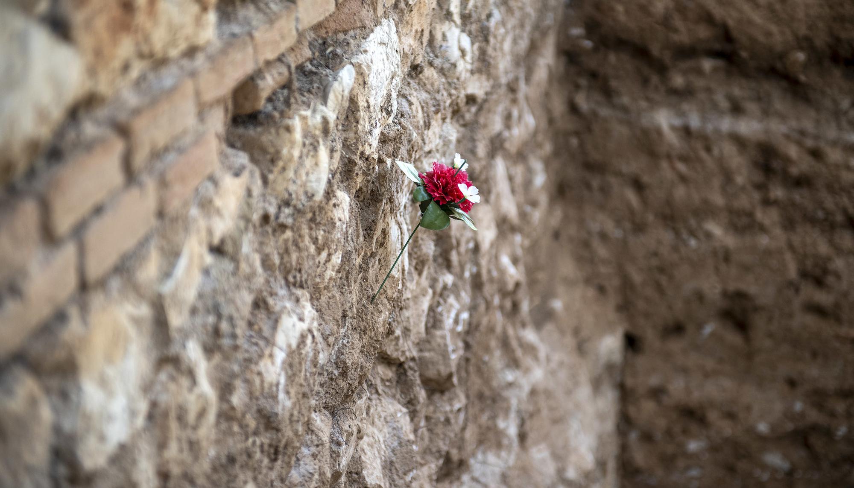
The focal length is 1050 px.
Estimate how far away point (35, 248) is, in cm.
88.4
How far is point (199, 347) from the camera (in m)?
1.054
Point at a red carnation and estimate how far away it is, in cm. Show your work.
Location: (446, 185)
Endpoints: (427, 171), (471, 206)
Size in pixels = √((471 − 427)² + (206 − 171)²) = 56 px
Actual size ≈ 7.5 cm
Distance = focal length × actual size / size in pixels = 1050 × 7.5 / 56 = 140.6 cm
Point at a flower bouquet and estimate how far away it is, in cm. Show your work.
Location: (439, 199)
Endpoints: (372, 301), (464, 159)
Size in pixels = √((464 − 372)² + (301 − 159)²) = 169 px
Actual size ≈ 22.7 cm
Distance = focal length × actual size / size in pixels = 1050 × 22.7 / 169 = 141.0 cm
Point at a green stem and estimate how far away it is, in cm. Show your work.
Location: (395, 261)
Endpoints: (370, 302), (420, 221)
Size in pixels = √((420 − 370)² + (302 − 221)²) = 95 px
Actual size ≈ 13.1 cm
Distance = focal length × actual size / size in pixels = 1050 × 13.1 / 95 = 144.8 cm
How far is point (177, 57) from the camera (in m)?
1.032
